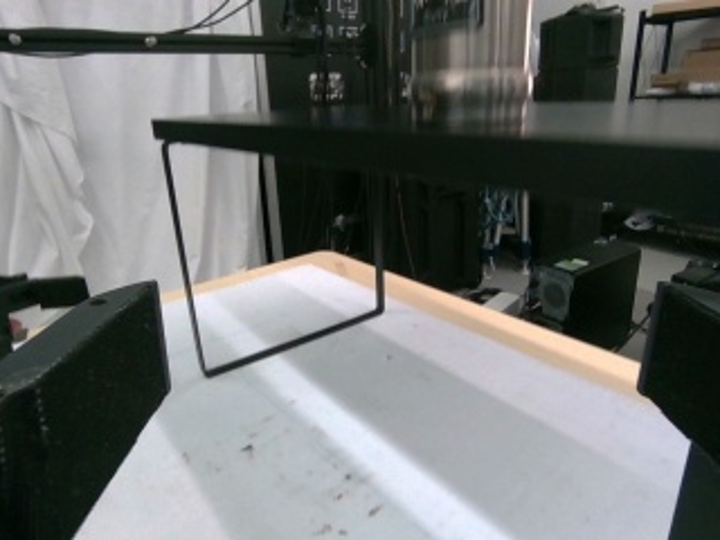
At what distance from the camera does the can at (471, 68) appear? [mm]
151 millimetres
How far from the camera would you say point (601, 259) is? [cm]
163.1 centimetres
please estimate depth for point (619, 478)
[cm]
29.9 centimetres
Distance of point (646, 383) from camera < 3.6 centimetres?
no
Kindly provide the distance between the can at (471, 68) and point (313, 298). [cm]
45.3 centimetres
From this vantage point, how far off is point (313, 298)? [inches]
23.0 inches
